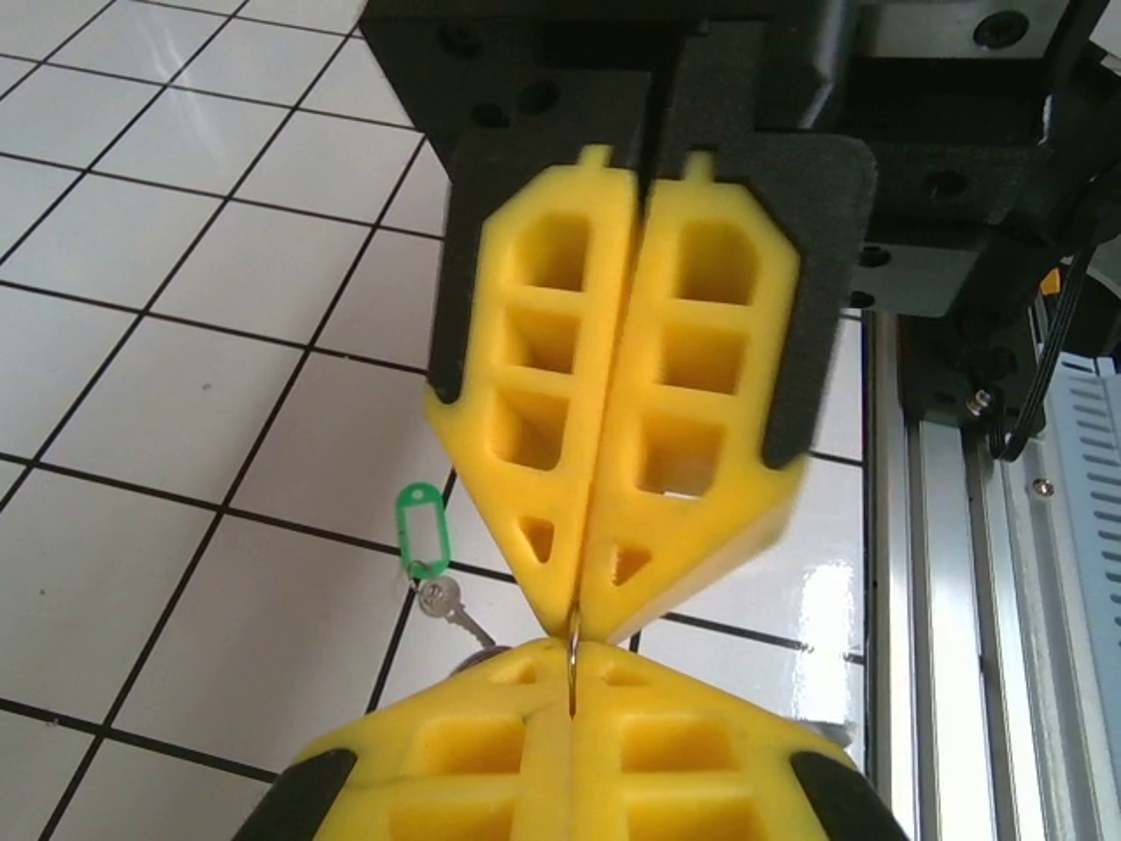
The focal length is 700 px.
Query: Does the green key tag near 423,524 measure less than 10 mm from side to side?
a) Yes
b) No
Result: b) No
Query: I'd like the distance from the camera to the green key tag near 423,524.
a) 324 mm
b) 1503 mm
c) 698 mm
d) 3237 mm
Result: a) 324 mm
